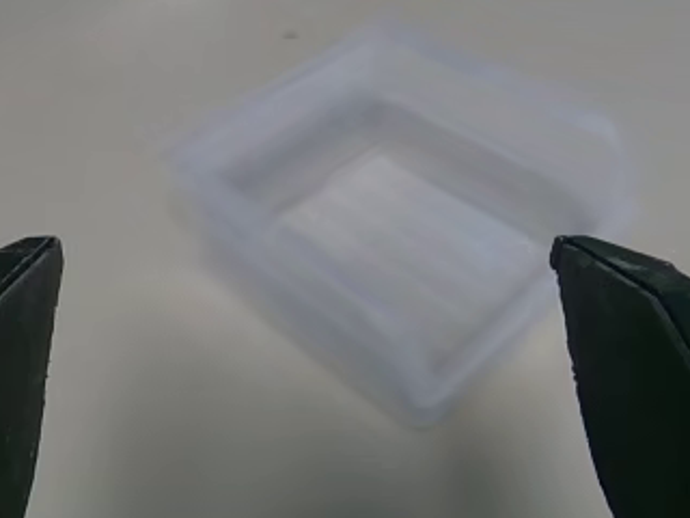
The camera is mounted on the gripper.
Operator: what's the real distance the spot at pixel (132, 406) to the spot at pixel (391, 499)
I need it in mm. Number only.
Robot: 70
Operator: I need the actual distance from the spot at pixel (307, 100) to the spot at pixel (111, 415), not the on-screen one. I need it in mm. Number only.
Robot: 124
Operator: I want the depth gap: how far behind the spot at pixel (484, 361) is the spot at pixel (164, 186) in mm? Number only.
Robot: 58
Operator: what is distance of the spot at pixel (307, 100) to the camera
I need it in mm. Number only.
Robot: 283
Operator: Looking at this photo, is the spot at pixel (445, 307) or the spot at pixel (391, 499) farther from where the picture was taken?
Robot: spot at pixel (445, 307)
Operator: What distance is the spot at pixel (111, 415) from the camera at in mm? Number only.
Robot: 216
